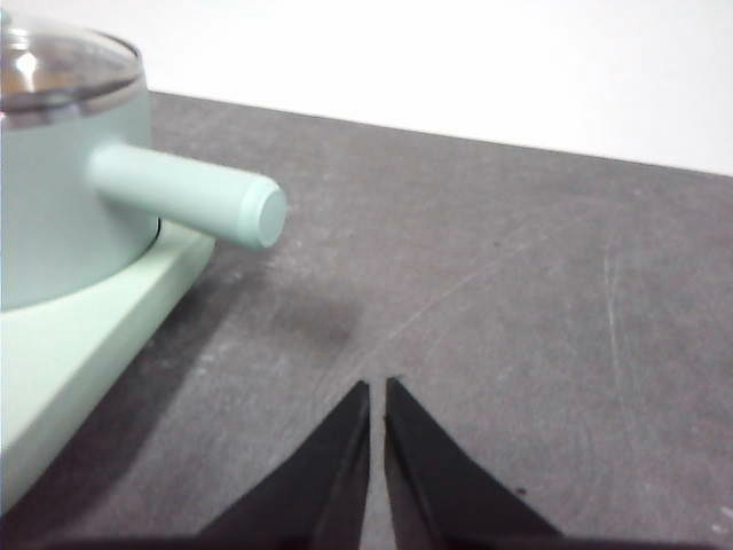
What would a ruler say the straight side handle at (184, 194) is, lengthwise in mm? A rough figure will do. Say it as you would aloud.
eighty-seven millimetres
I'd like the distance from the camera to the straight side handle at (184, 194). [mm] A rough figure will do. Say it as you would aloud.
two hundred seventeen millimetres
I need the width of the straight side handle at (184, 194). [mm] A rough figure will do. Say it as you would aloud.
twenty-eight millimetres
